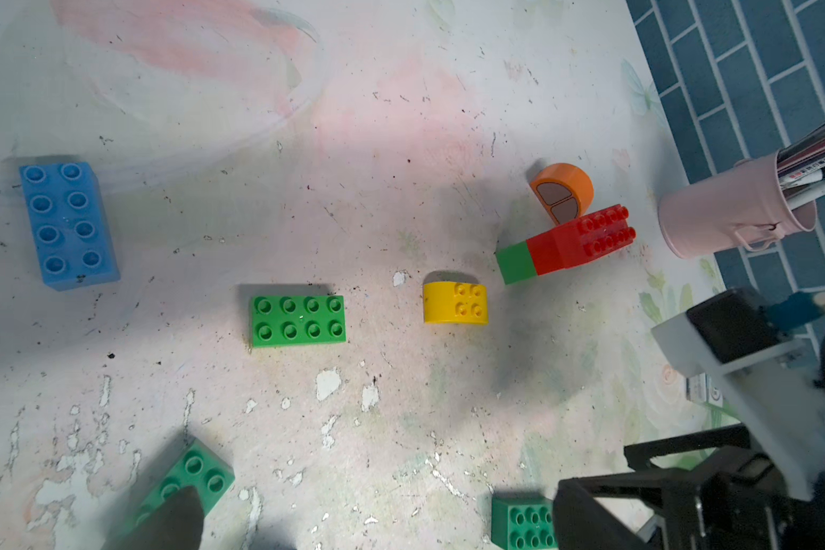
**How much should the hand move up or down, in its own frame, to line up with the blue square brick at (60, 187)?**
It's 4.4 centimetres up.

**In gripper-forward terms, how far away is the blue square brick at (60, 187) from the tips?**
14.1 centimetres in the pointing direction.

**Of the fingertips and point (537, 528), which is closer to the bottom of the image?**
Point (537, 528) is closer to the bottom edge than the fingertips.

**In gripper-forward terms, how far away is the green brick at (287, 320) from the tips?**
14.3 centimetres in the pointing direction.

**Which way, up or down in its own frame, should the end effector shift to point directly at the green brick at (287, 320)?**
You'd move down.

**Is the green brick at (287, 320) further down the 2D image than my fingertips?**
No.

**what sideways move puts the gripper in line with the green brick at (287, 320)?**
About 6.0 centimetres left.

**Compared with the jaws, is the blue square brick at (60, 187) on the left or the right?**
It's left for the blue square brick at (60, 187).

